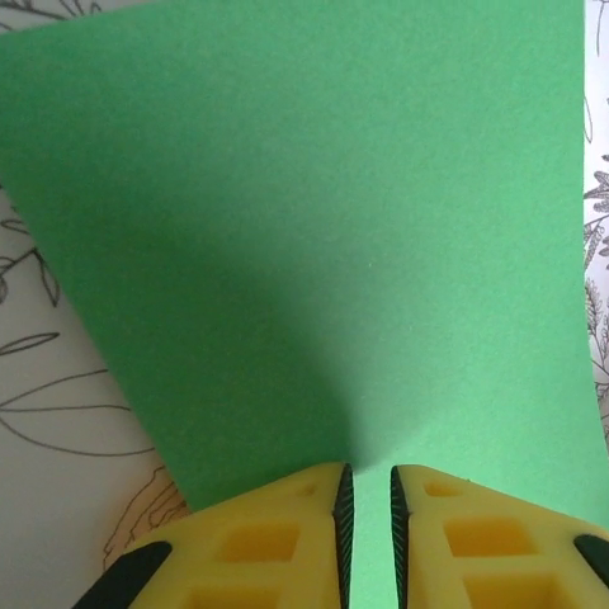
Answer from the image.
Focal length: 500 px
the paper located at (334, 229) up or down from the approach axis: Up.
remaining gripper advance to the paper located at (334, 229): 1.5 centimetres.
